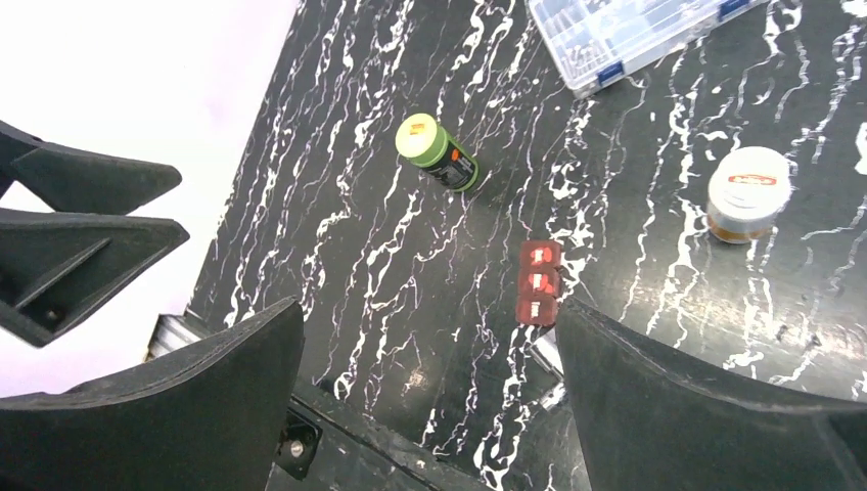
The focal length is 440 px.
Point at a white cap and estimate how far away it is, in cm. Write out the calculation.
Position in the image: (750, 186)
Opposite edges: (746, 147), (752, 220)
Apparent size = sqrt((752 - 746)^2 + (220 - 147)^2) = 73 px
Actual size ≈ 5.4 cm
Distance from the camera = focal length * actual size / apparent size = 440 * 5.4 / 73 = 32.5 cm
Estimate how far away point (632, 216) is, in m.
0.44
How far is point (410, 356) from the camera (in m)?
0.53
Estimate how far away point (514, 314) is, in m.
0.48
